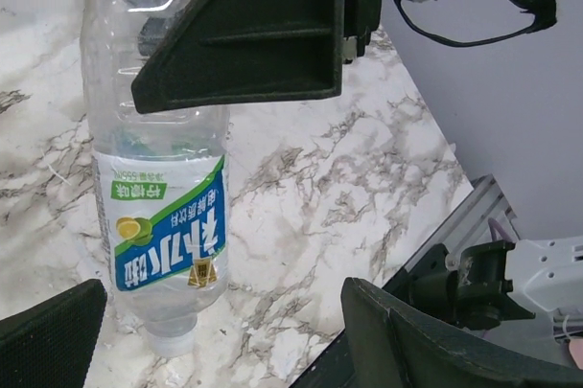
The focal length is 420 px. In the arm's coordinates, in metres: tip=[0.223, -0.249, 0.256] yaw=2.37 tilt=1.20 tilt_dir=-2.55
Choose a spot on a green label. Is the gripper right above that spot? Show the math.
Green label: pixel (127, 191)
Going straight down, the gripper lands at: (159, 305)
Gap right in the picture ~ -0.027 m
Gap up in the picture ~ 0.046 m
Picture right, in the arm's axes = (cos(yaw), sin(yaw)) = (cos(2.37), sin(2.37)) = (-0.717, 0.697)
Picture up, in the arm's axes = (-sin(yaw), cos(yaw)) = (-0.697, -0.717)
Move = gap right * picture right + gap up * picture up = -0.027 * (-0.717, 0.697) + 0.046 * (-0.697, -0.717) = (-0.013, -0.052) m
Goal = tip + move = (0.223, -0.249) + (-0.013, -0.052) = (0.210, -0.301) m
Distance to move = sqrt((-0.013)**2 + (-0.052)**2) = 0.054 m
Lined up (within 0.02 m)? 0.054 >= 0.02, so no
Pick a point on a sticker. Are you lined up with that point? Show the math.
Sticker: pixel (163, 205)
Going straight down, the gripper lands at: (159, 305)
Gap right in the picture ~ -0.010 m
Gap up in the picture ~ 0.042 m
Picture right, in the arm's axes = (cos(yaw), sin(yaw)) = (cos(2.37), sin(2.37)) = (-0.717, 0.697)
Picture up, in the arm's axes = (-sin(yaw), cos(yaw)) = (-0.697, -0.717)
Move = gap right * picture right + gap up * picture up = -0.010 * (-0.717, 0.697) + 0.042 * (-0.697, -0.717) = (-0.022, -0.037) m
Goal = tip + move = (0.223, -0.249) + (-0.022, -0.037) = (0.201, -0.286) m
Distance to move = sqrt((-0.022)**2 + (-0.037)**2) = 0.043 m
Lined up (within 0.02 m)? 0.043 >= 0.02, so no
